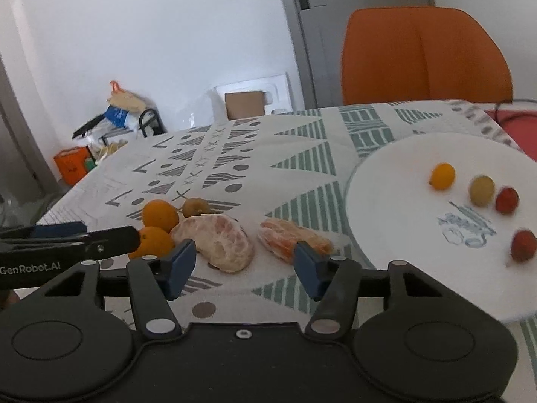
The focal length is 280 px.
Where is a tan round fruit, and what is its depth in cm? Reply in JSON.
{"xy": [194, 207], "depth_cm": 27.2}
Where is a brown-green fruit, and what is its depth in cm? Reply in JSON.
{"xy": [481, 189], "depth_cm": 17.6}
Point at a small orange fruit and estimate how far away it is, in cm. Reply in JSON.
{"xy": [159, 213], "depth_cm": 25.7}
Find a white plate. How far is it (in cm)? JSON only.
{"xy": [397, 217], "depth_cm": 20.1}
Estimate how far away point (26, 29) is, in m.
1.677
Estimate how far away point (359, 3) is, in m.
1.223
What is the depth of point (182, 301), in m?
0.201
